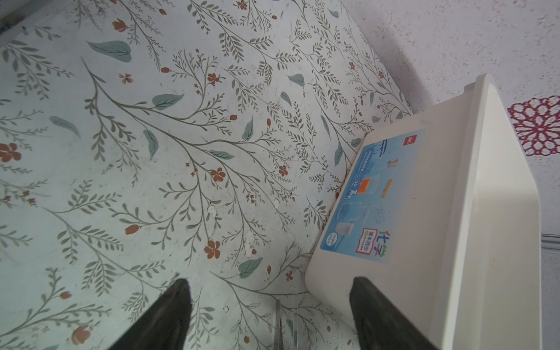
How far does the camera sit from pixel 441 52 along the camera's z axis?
0.442 m

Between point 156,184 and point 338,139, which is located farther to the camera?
point 338,139

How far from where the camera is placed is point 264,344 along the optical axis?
0.266 meters

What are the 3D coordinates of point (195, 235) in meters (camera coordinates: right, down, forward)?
(-0.089, 0.058, 0.232)

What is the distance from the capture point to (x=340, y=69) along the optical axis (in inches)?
15.29

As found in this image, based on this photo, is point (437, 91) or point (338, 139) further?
point (437, 91)

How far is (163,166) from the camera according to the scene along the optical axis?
22.0 centimetres

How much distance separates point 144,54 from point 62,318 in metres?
0.227

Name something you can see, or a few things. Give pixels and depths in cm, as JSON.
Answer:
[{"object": "blue label", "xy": [373, 198], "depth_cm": 28.4}, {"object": "pale textured wall", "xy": [455, 20], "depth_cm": 39.1}, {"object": "white bin", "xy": [455, 208], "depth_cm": 18.4}]

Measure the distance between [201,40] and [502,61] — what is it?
534 mm

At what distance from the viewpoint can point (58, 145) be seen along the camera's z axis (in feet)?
0.580

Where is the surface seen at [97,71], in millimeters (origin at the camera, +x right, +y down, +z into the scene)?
(-168, -89, 194)

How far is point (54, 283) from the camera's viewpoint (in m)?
0.171

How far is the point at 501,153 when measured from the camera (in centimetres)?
32.4

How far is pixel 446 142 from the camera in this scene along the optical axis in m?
0.250

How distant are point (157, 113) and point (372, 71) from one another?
0.407 m

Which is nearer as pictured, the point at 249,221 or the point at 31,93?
the point at 31,93

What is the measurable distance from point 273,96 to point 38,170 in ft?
0.804
